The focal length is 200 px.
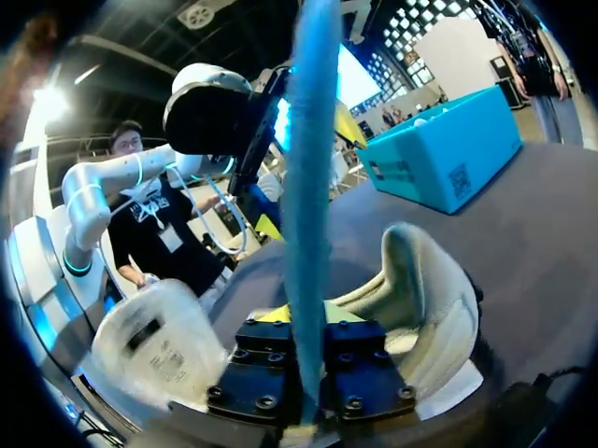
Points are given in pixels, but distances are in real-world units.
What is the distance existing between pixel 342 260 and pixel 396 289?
0.252 metres

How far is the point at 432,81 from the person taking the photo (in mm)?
3838

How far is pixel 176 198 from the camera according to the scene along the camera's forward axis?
862mm

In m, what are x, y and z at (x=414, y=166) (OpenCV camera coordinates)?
(0.167, -0.103, 0.278)

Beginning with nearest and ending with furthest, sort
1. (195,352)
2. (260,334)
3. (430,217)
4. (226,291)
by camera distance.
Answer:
1. (260,334)
2. (195,352)
3. (430,217)
4. (226,291)

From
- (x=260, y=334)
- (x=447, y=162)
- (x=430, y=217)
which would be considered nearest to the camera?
(x=260, y=334)

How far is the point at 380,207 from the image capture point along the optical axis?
0.448 meters

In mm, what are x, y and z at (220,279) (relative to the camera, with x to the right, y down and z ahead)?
(-427, 234, 833)

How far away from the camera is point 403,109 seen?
4898 millimetres

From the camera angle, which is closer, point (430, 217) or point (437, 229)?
point (437, 229)

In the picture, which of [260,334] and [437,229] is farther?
[437,229]

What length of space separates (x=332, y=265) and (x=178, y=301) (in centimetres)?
28.6

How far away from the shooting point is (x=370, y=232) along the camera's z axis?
373mm

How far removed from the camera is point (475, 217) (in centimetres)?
20.3

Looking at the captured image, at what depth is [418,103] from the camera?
14.957 feet

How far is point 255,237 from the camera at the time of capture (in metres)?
4.395

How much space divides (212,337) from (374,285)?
11.1cm

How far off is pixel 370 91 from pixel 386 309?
164.8cm

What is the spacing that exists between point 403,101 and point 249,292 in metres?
6.770

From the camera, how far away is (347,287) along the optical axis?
0.273 metres

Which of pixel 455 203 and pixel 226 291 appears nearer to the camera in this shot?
pixel 455 203

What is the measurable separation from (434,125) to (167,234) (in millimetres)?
981

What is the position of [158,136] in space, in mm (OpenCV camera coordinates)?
(-4438, -2684, 3906)
